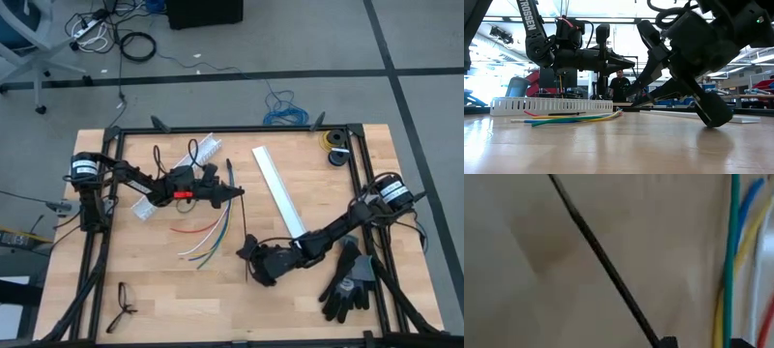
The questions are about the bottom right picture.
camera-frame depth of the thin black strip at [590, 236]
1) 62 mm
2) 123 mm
2) 123 mm
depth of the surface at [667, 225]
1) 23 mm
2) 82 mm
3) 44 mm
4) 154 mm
4) 154 mm
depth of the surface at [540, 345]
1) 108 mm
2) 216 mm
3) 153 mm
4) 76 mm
1) 108 mm
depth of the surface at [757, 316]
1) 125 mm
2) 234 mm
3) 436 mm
2) 234 mm
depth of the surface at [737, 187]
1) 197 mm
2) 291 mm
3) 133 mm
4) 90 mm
1) 197 mm
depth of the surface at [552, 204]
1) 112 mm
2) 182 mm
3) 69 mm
1) 112 mm
